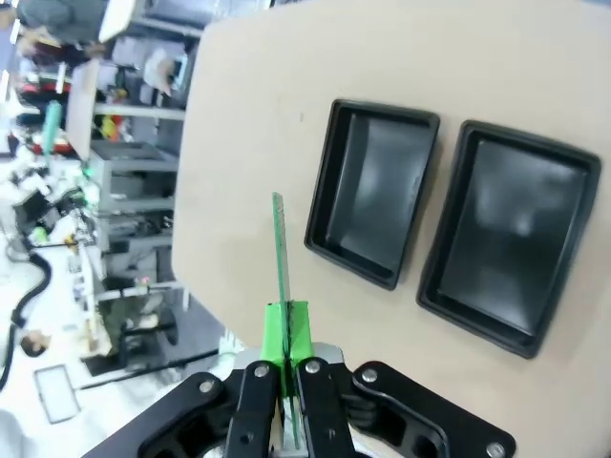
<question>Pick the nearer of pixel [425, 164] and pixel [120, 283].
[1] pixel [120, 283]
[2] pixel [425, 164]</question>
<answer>[2] pixel [425, 164]</answer>
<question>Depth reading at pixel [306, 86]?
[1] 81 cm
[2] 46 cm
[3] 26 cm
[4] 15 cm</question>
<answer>[2] 46 cm</answer>
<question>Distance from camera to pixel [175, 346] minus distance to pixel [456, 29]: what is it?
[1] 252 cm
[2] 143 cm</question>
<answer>[1] 252 cm</answer>
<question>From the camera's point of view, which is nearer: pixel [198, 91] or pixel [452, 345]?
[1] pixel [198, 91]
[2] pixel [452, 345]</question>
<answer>[2] pixel [452, 345]</answer>
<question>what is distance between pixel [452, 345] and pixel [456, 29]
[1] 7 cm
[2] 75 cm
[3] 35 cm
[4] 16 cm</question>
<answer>[3] 35 cm</answer>
